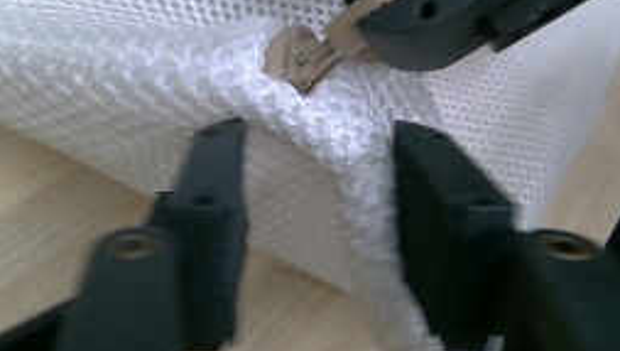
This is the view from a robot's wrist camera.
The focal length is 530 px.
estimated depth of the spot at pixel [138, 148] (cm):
10.6
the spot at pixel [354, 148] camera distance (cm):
9.5
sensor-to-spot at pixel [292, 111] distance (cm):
9.1
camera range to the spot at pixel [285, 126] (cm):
9.2
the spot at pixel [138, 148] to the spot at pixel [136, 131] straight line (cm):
0.6
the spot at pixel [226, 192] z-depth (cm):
7.3
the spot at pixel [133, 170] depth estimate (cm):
11.3
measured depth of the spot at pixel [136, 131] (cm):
10.1
